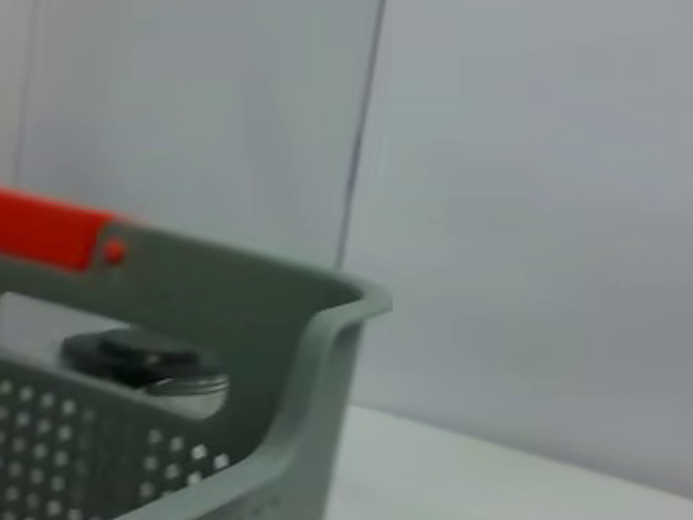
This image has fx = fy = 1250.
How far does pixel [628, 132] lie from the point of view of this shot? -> That's 872 mm.
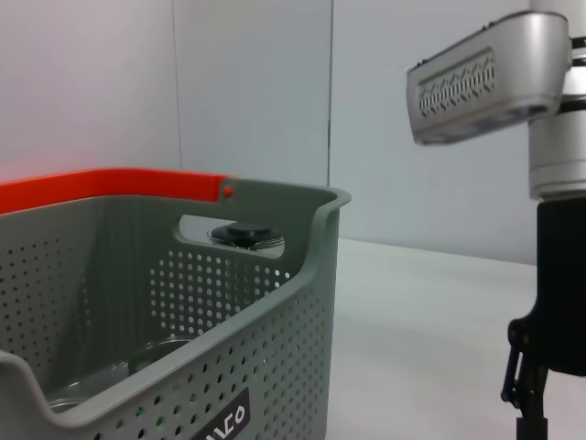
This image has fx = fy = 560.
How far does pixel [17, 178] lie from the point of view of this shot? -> That's 440 mm.
